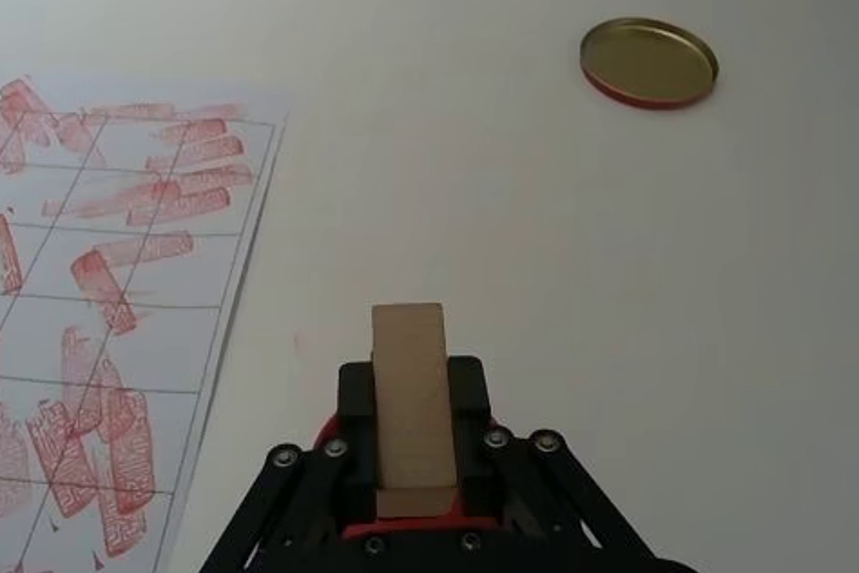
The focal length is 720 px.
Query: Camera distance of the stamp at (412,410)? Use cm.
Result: 15.9 cm
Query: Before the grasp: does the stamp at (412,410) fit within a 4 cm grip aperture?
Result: yep
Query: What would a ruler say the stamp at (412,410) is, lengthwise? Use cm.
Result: 4.7 cm
